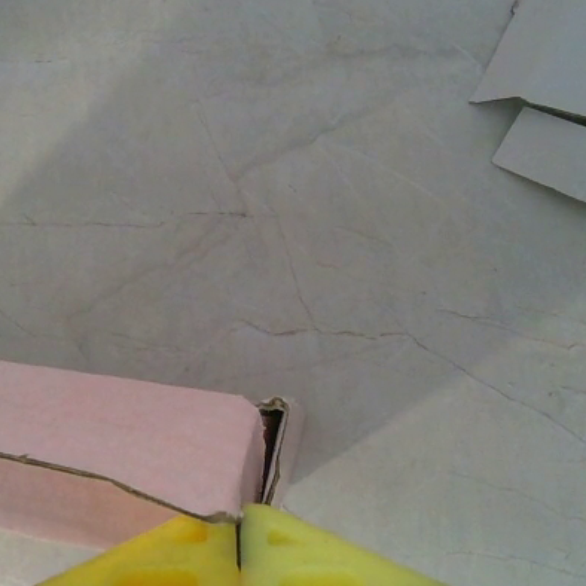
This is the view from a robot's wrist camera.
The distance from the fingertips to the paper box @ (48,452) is 3.3 centimetres.
